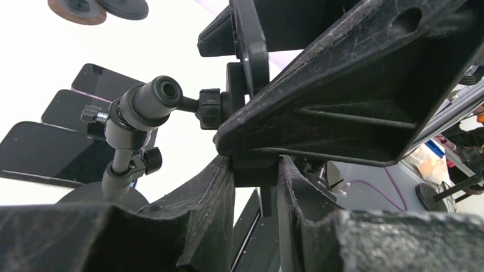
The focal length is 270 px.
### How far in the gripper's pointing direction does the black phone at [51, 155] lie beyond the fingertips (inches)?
3.7 in

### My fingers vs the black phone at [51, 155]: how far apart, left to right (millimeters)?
left by 261 mm

